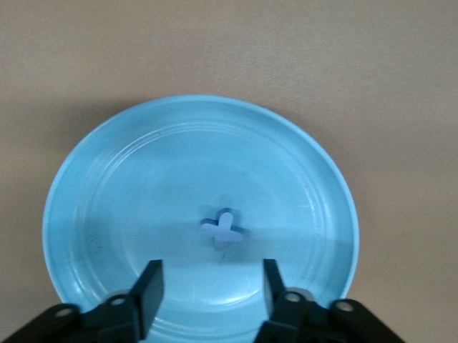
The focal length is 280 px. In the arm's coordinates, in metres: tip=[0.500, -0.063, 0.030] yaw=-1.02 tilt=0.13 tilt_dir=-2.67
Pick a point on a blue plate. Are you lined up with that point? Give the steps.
Blue plate: at (139, 194)
Spot straight below the gripper: (214, 249)
Error right in the picture ≈ -0.049 m
Error up in the picture ≈ 0.039 m
Picture right, in the arm's axes = (cos(yaw), sin(yaw)) = (cos(-1.02), sin(-1.02)) = (0.523, -0.852)
Picture up, in the arm's axes = (-sin(yaw), cos(yaw)) = (0.852, 0.523)
Move = error right × picture right + error up × picture up = -0.049 × (0.523, -0.852) + 0.039 × (0.852, 0.523) = (0.008, 0.062) m
New position = tip + move = (0.500, -0.063) + (0.008, 0.062) = (0.508, -0.001) m
Distance to move = √(0.008² + 0.062²) = 0.063 m
Lined up (within 0.02 m)? 0.063 ≥ 0.02, so no
